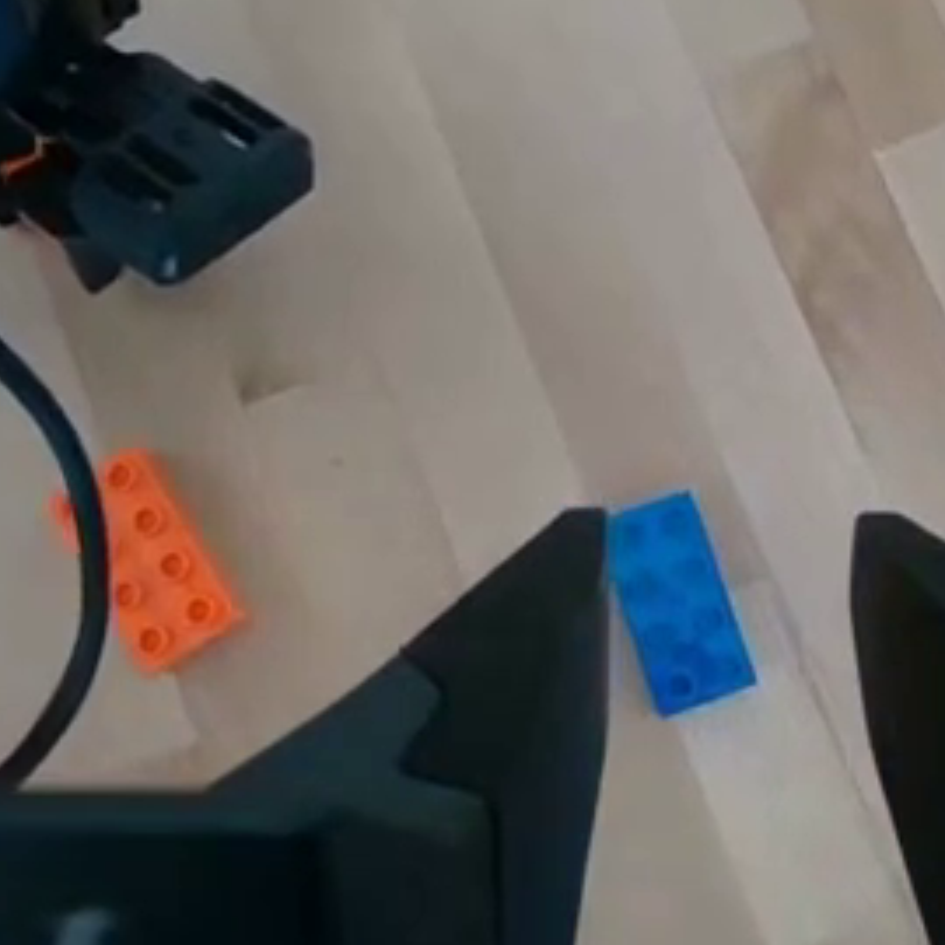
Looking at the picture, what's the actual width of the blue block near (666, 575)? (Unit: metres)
0.032 metres

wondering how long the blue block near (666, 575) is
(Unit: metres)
0.064 metres

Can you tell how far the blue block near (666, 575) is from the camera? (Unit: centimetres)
35.7 centimetres

